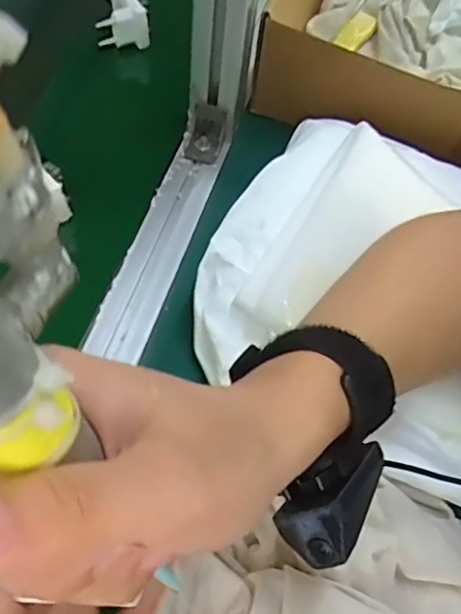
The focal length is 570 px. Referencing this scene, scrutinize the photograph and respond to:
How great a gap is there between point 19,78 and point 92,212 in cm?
19.0

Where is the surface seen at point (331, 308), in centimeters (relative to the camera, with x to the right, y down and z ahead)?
(5.9, 0.2, 33.9)

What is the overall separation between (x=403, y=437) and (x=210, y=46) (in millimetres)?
321

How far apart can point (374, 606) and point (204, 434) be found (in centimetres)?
17.7

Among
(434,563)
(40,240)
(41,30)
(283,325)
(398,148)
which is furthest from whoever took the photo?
(41,30)

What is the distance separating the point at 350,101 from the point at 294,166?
104 millimetres

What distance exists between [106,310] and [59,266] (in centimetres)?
28.7

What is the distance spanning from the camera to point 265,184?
416mm

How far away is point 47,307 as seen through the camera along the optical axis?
124 millimetres

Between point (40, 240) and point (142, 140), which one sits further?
point (142, 140)

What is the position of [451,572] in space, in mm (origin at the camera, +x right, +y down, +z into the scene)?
(120, 146, 305)

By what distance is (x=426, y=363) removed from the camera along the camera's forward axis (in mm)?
329

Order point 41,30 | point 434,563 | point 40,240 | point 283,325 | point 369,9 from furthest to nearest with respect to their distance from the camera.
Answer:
point 41,30, point 369,9, point 283,325, point 434,563, point 40,240

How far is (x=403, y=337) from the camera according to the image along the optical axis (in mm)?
330

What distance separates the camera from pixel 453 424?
35.3cm

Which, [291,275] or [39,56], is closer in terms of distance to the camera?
[291,275]

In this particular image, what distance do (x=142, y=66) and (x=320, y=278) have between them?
1.152 ft

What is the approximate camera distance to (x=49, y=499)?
119 millimetres

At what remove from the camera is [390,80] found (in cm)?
45.3

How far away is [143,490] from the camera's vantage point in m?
0.131

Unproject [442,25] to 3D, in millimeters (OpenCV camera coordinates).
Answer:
(196, -260, 562)

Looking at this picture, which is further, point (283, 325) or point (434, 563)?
point (283, 325)

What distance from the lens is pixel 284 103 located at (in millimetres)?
518
